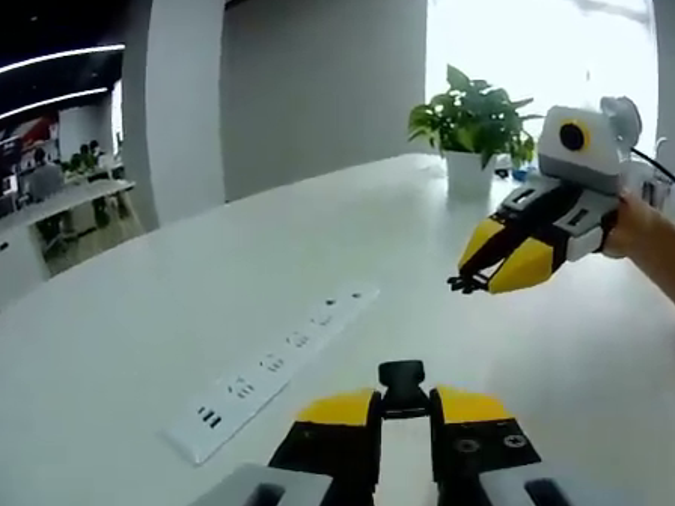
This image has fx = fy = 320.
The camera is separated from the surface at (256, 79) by 282.4 cm.
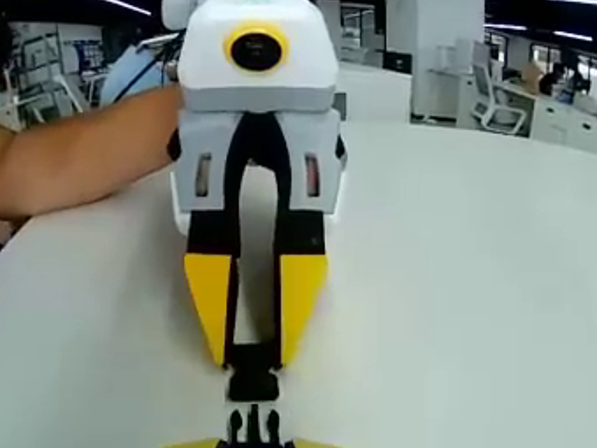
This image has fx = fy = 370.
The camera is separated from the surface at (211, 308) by 15.6 cm.
